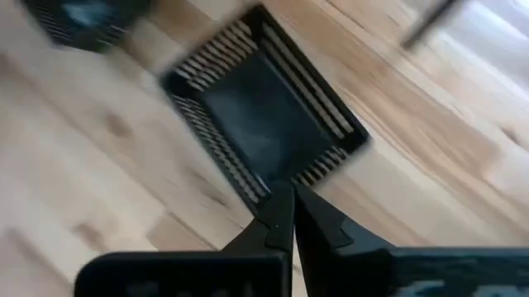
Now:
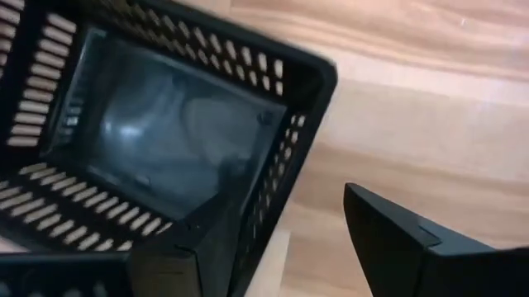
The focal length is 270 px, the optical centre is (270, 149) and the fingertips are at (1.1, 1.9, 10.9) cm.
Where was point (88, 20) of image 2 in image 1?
[262, 47]
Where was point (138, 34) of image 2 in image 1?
[287, 72]
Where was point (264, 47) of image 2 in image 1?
[344, 112]
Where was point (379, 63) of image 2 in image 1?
[390, 147]
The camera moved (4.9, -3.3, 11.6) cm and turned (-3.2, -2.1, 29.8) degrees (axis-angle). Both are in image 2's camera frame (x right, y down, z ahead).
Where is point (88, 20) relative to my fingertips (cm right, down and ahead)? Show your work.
In image 1: (262, 47)
Lens distortion: small
Without the rotation = (262, 47) rotated by (3.2, 2.1, -29.8) degrees = (217, 46)
Shift in x = 217 - 88 = 129 px
Pixels from centre = 217 - 270 = -53 px
Depth = (focal length · move right - pixels from centre · move ahead) / shift = (270 · 4.9 - (-53) · 11.6) / 129 = (1323 - (-614.8)) / 129 = 1937.8 / 129 = 15.0 cm
Right of the camera ≈ -10.3 cm
Down from the camera ≈ -7.3 cm
From the fingertips = (right, down, depth) - fingertips = (-10.3, -7.3, 15.0) - (1.1, 1.9, 10.9) = (-11.4, -9.2, 4.1) cm
Between the fingers? no
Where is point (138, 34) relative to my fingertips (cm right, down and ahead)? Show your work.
In image 1: (287, 72)
Lens distortion: small
Without the rotation = (287, 72) rotated by (3.2, 2.1, -29.8) degrees = (252, 55)
Shift in x = 252 - 138 = 114 px
Pixels from centre = 252 - 270 = -18 px
Depth = (focal length · move right - pixels from centre · move ahead) / shift = (270 · 4.9 - (-18) · 11.6) / 114 = (1323 - (-208.8)) / 114 = 1531.8 / 114 = 13.4 cm
Right of the camera = (x - centre x) · depth / focal length = (138 - 270) · 13.4 / 270 = -6.6 cm
Down from the camera = (y - centre y) · depth / focal length = (34 - 149) · 13.4 / 270 = -5.7 cm
From the fingertips = (right, down, depth) - fingertips = (-6.6, -5.7, 13.4) - (1.1, 1.9, 10.9) = (-7.7, -7.6, 2.5) cm
Between the fingers? no
